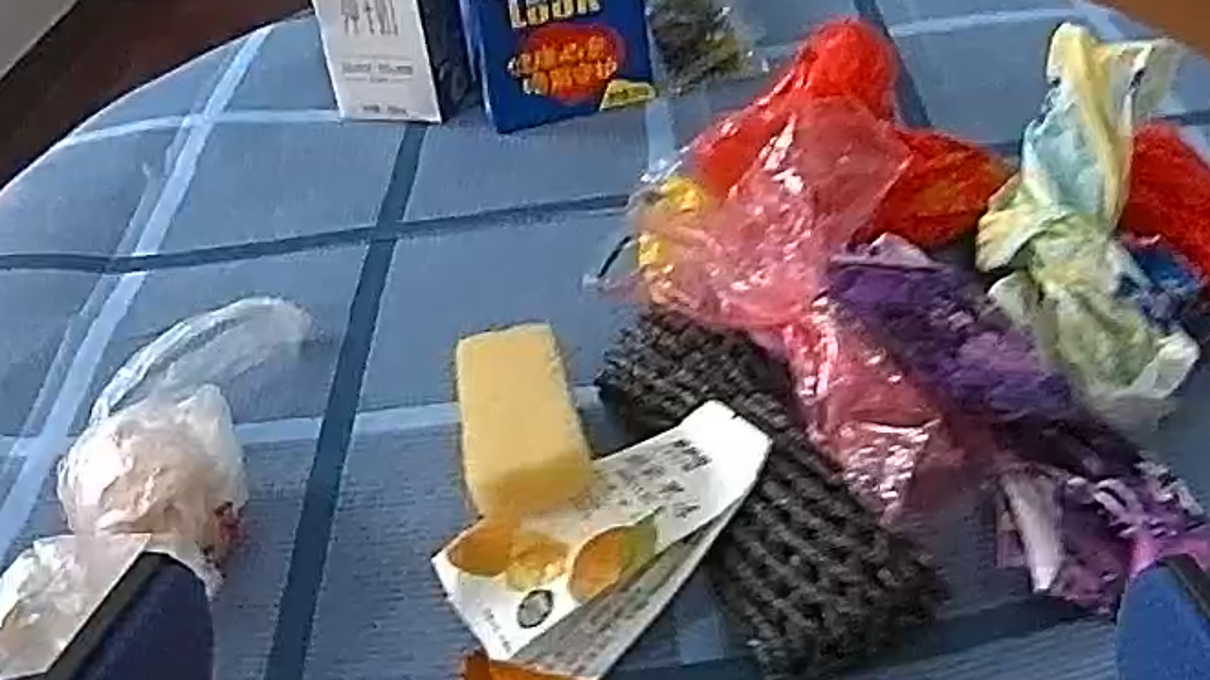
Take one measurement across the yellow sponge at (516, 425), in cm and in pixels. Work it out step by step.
Real span ~ 3.0 cm
Edges: (458, 437), (579, 413)
Span in pixels = sqrt((579 - 458)**2 + (437 - 413)**2) = 123 px
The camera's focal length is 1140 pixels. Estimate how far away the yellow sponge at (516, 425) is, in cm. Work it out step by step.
Distance = focal length * real span / span in pixels = 1140 * 3.0 / 123 = 27.8 cm
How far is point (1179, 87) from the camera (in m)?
0.440
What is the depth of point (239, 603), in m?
0.279
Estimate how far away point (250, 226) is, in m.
0.432
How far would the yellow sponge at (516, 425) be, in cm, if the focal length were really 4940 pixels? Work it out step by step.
Distance = focal length * real span / span in pixels = 4940 * 3.0 / 123 = 120.5 cm
